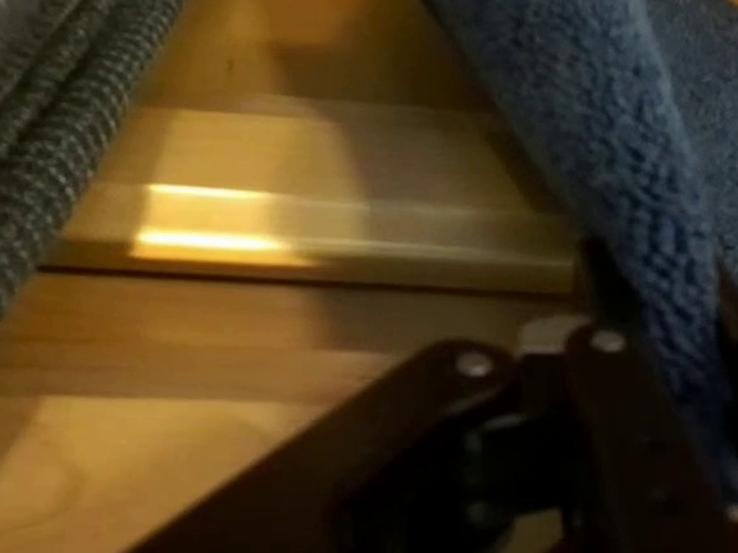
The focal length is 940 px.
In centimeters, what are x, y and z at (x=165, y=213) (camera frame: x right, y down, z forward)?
(-4.4, -1.4, 21.2)

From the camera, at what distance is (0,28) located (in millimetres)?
152

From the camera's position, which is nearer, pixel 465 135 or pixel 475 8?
pixel 475 8

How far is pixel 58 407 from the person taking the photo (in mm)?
177

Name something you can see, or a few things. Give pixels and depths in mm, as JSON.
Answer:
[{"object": "blue cloth", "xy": [538, 19], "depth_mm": 161}]

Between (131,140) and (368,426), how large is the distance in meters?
0.135

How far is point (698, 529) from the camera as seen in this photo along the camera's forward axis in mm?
83

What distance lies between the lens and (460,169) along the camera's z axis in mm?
225

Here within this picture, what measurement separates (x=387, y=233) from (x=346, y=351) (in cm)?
3.2

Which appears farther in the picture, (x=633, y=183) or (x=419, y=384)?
(x=633, y=183)

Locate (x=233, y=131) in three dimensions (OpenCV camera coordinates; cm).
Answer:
(-3.2, -3.5, 22.9)

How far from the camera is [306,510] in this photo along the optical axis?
9.6cm

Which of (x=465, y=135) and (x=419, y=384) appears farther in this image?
(x=465, y=135)

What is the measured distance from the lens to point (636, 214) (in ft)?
0.480

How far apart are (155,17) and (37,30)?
58 millimetres

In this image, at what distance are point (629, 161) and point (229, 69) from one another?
14.4cm

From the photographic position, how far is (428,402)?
11.3 cm

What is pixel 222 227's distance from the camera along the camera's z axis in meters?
0.213
